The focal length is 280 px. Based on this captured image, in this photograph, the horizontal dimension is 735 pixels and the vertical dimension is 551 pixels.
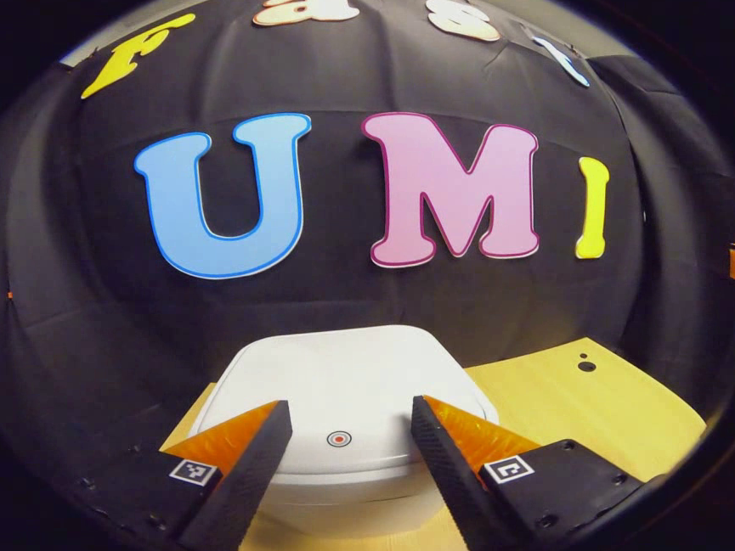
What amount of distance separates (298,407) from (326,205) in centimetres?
35.2

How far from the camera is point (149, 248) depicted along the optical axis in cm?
38.2

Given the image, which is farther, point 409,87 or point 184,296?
point 184,296

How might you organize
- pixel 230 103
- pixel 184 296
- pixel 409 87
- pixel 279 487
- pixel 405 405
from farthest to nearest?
pixel 184 296 → pixel 409 87 → pixel 230 103 → pixel 405 405 → pixel 279 487

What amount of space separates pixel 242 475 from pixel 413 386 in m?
0.14

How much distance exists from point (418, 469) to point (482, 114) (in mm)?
581

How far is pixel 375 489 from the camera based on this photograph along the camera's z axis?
4.26 inches

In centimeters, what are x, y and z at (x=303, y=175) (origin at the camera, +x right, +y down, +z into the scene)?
(-9.9, -18.3, 39.8)

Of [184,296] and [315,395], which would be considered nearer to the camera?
[315,395]

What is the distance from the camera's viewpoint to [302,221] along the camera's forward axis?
16.75 inches

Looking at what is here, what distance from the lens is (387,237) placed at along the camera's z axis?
0.45m

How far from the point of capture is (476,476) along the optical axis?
0.06m

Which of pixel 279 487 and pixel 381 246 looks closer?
pixel 279 487

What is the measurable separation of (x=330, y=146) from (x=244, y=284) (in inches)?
12.09

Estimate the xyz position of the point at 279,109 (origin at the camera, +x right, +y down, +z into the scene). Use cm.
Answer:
(-13.8, -31.0, 35.0)

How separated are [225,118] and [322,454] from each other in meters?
0.51

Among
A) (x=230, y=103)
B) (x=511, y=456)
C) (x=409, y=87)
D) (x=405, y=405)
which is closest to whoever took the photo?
(x=511, y=456)

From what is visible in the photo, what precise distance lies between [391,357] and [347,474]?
0.427 feet

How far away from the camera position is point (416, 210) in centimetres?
44.3

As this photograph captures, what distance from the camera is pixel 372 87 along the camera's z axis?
361 millimetres

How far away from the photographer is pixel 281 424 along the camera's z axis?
0.12 metres

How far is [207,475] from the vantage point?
0.171 feet

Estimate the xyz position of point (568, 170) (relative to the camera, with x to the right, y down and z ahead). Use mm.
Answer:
(465, -280, 454)
